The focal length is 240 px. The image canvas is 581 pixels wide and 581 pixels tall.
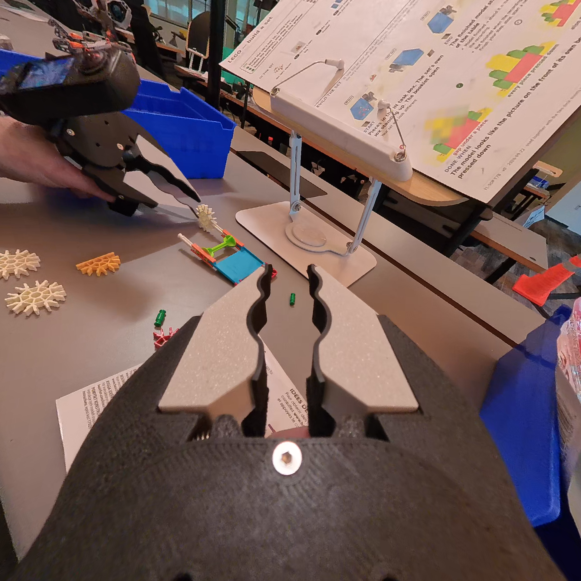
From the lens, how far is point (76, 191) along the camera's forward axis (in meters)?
0.300

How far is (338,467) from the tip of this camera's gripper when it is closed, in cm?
11.6

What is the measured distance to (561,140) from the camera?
4821 mm

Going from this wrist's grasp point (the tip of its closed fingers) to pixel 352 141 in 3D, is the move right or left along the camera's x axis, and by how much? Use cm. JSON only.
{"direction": "right", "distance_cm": 6.6}

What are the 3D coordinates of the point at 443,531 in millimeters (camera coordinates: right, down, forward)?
(26, 40, 41)

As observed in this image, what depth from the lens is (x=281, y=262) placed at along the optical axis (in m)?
0.362

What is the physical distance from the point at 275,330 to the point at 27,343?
207 millimetres

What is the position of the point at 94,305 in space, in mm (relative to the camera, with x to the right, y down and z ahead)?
(-186, 15, 231)

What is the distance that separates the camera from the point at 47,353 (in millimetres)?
192

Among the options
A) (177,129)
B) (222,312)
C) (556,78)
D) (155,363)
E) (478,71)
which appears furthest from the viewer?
(177,129)

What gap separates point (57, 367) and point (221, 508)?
22.2cm

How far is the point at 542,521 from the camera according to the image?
11.6 centimetres

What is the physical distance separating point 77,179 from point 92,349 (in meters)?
0.184

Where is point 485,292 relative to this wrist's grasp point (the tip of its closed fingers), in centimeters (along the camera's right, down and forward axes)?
(38.1, 1.8, 32.5)

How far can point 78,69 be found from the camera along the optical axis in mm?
186

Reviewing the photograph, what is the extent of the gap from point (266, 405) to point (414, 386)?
0.149 metres

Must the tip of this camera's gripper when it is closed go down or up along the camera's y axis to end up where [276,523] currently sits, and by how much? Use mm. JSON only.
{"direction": "down", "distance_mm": 54}

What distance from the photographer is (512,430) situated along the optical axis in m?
0.191

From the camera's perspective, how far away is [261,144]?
75.5 centimetres

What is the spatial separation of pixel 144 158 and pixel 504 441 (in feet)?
1.468

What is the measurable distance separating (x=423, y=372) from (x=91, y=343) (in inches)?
9.77

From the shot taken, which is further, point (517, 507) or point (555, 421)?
point (555, 421)

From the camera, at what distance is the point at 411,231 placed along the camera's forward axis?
1377 millimetres

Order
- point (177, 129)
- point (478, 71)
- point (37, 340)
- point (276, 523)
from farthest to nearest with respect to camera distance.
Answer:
point (177, 129), point (478, 71), point (37, 340), point (276, 523)

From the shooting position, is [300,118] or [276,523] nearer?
[276,523]

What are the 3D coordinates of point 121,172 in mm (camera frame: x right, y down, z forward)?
(-184, -128, 265)

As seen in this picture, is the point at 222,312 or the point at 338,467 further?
the point at 222,312
